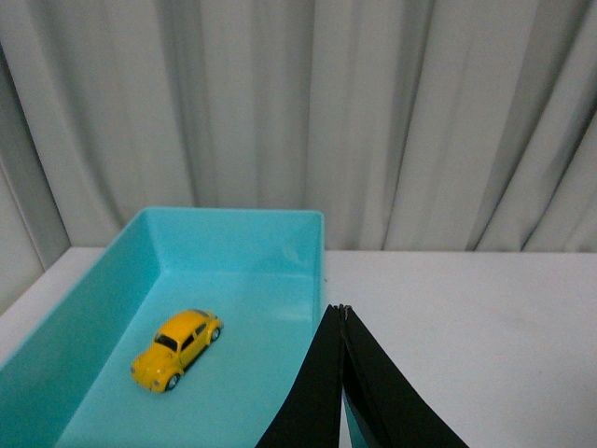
In this image, is point 546,178 over 21 cm away from the camera?
Yes.
Checking: how far is point 475,242 from the yellow beetle toy near 176,347 in centimeters? Number only.
46.9
Estimate the distance between the camera and point 301,378. (Unit: centimeters) Number only.
7.2
What's the range from the camera to the yellow beetle toy near 176,347 in centimeters? Number only.
37.1
I'd like the distance from the camera to point 509,189. (Unit: centimeters) Number only.
52.3
depth of point 138,315
(Unit: centimeters) Number only.
46.1
